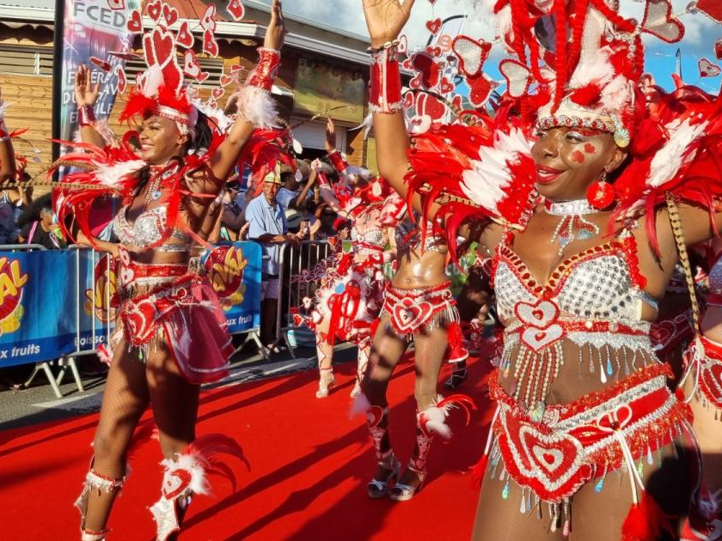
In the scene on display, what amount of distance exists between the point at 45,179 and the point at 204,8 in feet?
34.4

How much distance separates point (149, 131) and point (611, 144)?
2.16 metres

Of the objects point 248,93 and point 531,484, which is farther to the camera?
point 248,93

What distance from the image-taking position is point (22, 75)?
13.2 m

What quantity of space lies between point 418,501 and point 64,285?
399cm

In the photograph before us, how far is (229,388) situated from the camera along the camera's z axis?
286 inches

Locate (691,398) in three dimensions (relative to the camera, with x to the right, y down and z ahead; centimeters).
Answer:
(161, 63, 383)

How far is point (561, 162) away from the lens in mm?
2389

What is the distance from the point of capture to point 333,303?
707 cm

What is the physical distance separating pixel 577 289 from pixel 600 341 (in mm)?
171

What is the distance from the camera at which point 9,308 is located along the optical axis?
6.47 meters

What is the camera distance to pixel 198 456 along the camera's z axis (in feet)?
11.3

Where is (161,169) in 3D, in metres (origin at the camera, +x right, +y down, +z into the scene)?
(-0.94, -0.48, 3.64)

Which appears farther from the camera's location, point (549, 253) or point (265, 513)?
point (265, 513)

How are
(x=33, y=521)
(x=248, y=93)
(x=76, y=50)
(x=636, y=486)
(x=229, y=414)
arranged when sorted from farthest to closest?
(x=76, y=50)
(x=229, y=414)
(x=33, y=521)
(x=248, y=93)
(x=636, y=486)

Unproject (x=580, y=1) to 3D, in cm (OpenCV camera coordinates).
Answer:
(67, -82, 239)

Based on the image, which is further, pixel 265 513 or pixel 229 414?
pixel 229 414

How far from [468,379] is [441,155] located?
6.07 m

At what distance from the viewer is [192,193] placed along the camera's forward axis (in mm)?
3512

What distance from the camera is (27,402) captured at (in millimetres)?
6460

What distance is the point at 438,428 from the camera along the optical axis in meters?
4.65

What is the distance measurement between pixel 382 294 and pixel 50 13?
902 cm

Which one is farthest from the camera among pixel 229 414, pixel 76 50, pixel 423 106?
pixel 76 50
